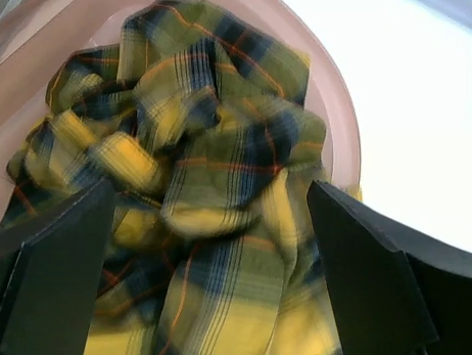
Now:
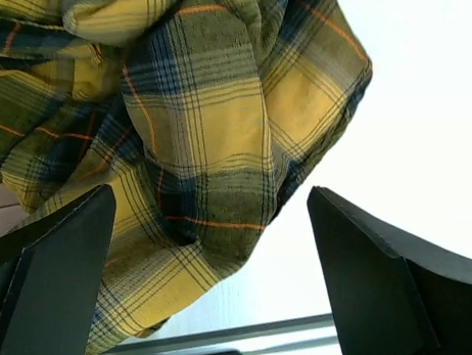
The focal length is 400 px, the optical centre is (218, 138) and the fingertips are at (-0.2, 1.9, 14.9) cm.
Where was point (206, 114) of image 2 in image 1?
[228, 320]
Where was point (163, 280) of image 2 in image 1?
out of view
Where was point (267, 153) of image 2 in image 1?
out of view
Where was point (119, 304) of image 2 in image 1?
out of view
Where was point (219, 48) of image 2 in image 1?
[260, 274]
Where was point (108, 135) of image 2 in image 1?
[133, 286]
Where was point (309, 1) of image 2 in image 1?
[332, 260]
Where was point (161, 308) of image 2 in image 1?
out of view
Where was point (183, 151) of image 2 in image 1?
[196, 340]
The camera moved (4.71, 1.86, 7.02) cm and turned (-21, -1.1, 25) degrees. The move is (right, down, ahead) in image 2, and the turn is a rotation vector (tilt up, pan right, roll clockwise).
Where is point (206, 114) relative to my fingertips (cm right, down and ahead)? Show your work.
Same point in image 1: (228, 320)
Lens distortion: small
Corrected for the turn = (228, 320) rotated by (21, 1.1, -25) degrees = (274, 146)
Parallax in x = 274 - 206 = 68 px
Pixels from centre = 274 - 218 = 56 px
Depth = (focal length × move right - pixels from centre × move ahead) / parallax = (400 × 4.71 - 56 × 7.02) / 68 = (1884 - 393.12) / 68 = 1490.88 / 68 = 21.9 cm
Right of the camera = (x - centre x) × depth / focal length = (206 - 218) × 21.9 / 400 = -0.7 cm
Down from the camera = (y - centre y) × depth / focal length = (114 - 138) × 21.9 / 400 = -1.3 cm
Offset = (right, down, depth) - fingertips = (-0.7, -1.3, 21.9) - (-0.2, 1.9, 14.9) = (-0.5, -3.2, 7.0) cm
Between the fingers? no
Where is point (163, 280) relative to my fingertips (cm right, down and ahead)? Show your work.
Same point in image 1: out of view, so can't triangulate
Depth ≈ 21.4 cm
Right of the camera = (x - centre x) × depth / focal length = (163 - 218) × 21.4 / 400 = -2.9 cm
Down from the camera = (y - centre y) × depth / focal length = (280 - 138) × 21.4 / 400 = 7.6 cm
Offset = (right, down, depth) - fingertips = (-2.9, 7.6, 21.4) - (-0.2, 1.9, 14.9) = (-2.7, 5.7, 6.5) cm
Between the fingers? no
